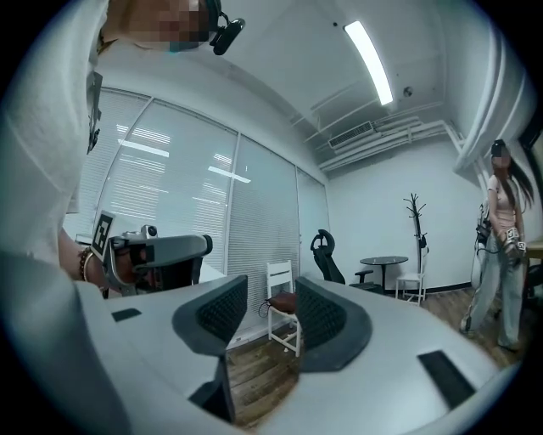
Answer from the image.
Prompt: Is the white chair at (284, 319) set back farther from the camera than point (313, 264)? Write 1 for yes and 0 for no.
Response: 0

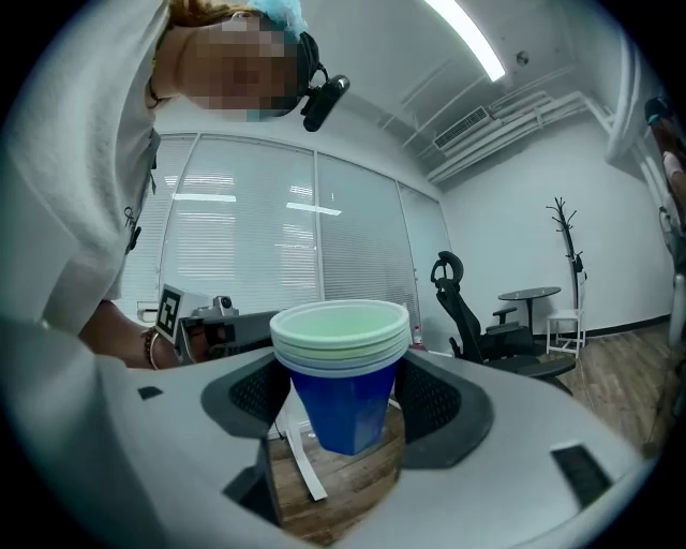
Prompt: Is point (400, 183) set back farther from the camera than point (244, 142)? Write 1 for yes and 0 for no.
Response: 1

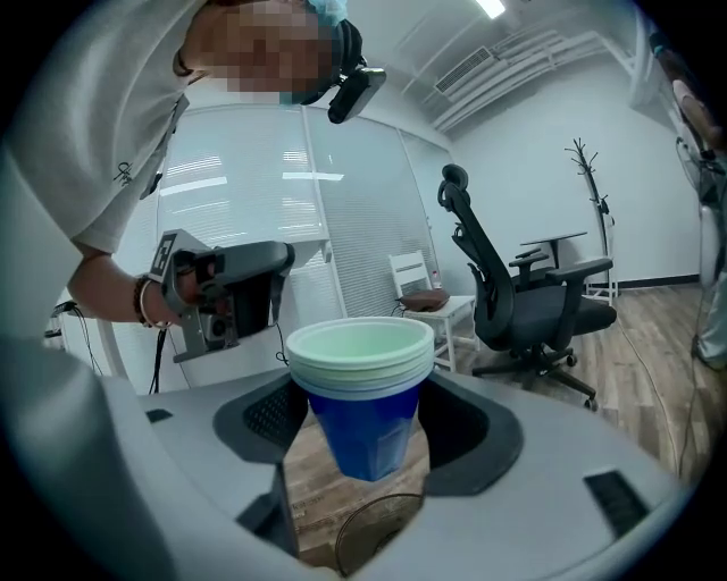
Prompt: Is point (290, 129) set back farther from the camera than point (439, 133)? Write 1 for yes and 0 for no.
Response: 0

